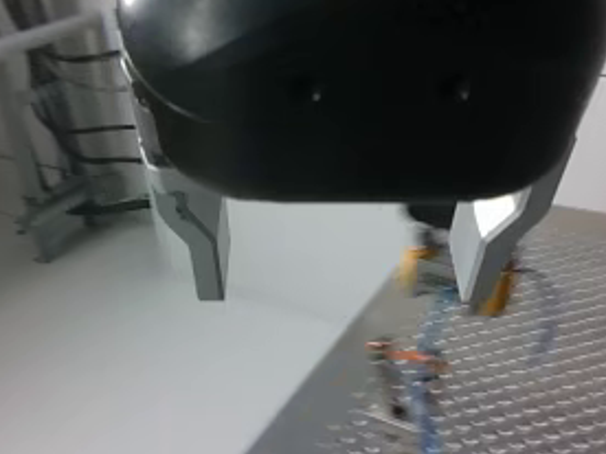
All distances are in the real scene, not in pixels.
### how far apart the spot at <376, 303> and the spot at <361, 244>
3.0 feet

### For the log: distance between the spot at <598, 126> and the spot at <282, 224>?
2.7 feet

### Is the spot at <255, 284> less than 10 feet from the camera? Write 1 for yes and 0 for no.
1

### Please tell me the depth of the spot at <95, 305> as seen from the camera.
6.2 feet

